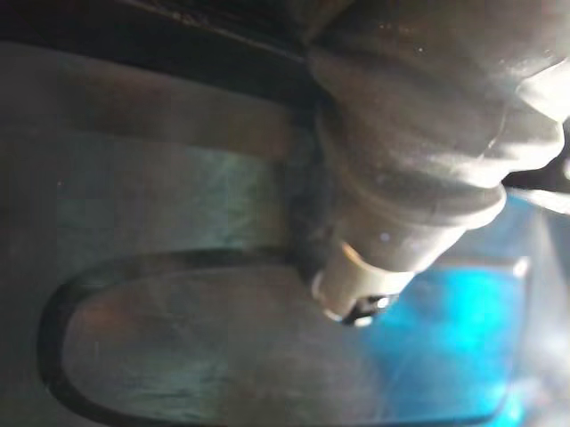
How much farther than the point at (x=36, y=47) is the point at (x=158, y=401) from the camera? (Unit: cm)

2.4 centimetres

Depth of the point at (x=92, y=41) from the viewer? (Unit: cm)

6.6 centimetres

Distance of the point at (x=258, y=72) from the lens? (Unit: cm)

7.5 centimetres

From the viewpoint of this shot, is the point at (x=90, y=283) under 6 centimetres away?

No

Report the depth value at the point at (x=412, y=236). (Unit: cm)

6.8 centimetres

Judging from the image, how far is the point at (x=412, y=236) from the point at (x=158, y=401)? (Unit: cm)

9.3 centimetres

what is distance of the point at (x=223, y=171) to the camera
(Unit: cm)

8.5 centimetres

